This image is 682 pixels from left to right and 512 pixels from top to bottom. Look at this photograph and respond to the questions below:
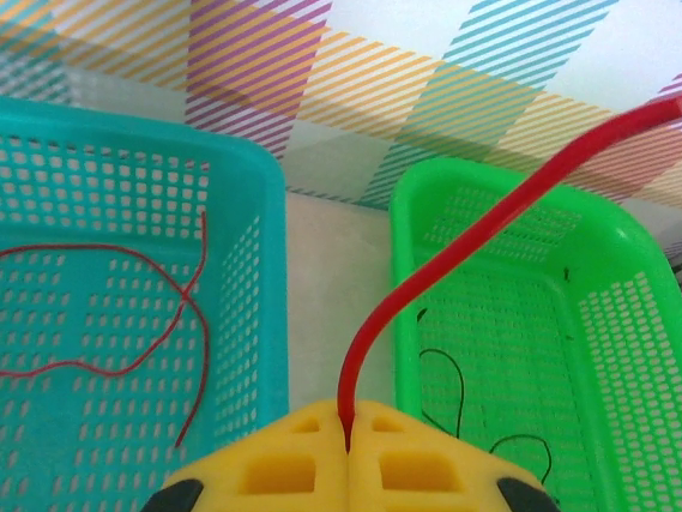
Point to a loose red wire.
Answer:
(82,247)

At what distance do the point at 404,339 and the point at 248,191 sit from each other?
0.144 m

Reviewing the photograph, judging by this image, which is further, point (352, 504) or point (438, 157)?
point (438, 157)

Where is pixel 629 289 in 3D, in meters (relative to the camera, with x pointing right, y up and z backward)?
(0.263, -0.031, -0.427)

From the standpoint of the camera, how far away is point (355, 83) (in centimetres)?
35.7

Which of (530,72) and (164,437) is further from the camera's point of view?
(530,72)

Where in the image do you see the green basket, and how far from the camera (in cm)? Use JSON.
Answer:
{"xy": [399, 261], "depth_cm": 32.5}

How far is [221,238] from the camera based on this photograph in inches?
14.14

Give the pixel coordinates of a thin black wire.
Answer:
(460, 375)

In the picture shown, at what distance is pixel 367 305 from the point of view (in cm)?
41.6

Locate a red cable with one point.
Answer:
(489,217)

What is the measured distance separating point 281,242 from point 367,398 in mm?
156

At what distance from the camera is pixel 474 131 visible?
0.400 meters

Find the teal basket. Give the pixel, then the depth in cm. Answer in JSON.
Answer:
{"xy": [267, 261], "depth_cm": 28.5}

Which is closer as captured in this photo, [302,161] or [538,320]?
[302,161]

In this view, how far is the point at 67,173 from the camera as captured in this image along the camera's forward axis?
31.4 cm

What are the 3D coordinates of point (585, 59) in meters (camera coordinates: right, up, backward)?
(0.177, 0.142, -0.337)

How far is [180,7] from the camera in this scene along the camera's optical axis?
305 millimetres

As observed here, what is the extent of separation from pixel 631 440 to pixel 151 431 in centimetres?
37.9

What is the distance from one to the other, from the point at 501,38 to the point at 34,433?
1.317 ft

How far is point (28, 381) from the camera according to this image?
0.995 ft

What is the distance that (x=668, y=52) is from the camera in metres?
0.332
